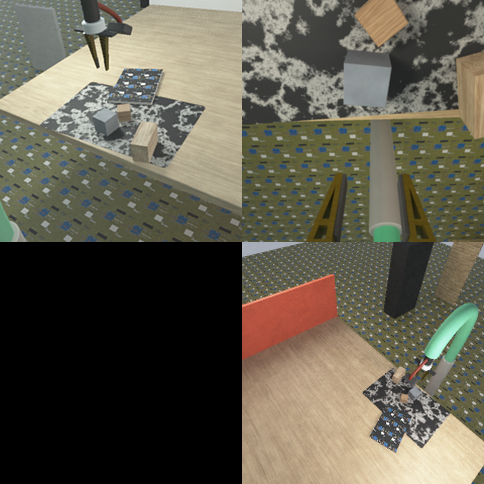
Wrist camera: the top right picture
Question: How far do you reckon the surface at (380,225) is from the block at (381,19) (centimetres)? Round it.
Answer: 46cm

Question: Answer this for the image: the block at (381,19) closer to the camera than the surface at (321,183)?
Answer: Yes

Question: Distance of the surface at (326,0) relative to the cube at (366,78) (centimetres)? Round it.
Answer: 10cm

